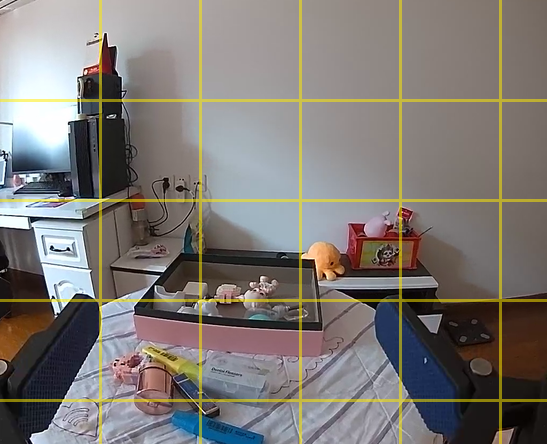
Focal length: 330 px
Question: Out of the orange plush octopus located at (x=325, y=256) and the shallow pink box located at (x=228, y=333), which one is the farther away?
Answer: The orange plush octopus.

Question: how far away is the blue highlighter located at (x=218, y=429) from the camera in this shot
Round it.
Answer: 30 centimeters.

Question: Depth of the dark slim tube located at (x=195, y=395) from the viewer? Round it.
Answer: 35 centimeters.

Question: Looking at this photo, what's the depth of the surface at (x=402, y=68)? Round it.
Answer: 147 centimeters.

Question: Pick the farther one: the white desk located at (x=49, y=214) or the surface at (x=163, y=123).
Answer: The surface at (x=163, y=123).

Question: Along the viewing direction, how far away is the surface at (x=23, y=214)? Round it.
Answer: 116 centimeters.

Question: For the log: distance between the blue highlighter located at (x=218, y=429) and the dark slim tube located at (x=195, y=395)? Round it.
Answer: 6 centimeters.

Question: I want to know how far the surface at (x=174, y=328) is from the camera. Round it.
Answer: 46 centimeters.

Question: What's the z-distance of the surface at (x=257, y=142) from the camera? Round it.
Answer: 159 centimeters.

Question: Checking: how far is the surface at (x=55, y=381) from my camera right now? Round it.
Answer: 7 centimeters.

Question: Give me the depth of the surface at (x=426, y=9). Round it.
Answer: 138 centimeters.

